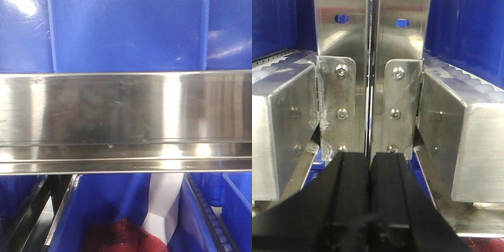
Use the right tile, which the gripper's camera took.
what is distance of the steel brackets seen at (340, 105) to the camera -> 272 millimetres
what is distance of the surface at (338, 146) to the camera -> 292 millimetres
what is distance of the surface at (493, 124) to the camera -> 154 millimetres
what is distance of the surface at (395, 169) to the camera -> 94 millimetres
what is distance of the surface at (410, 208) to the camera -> 73 millimetres
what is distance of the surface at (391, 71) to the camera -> 260 millimetres
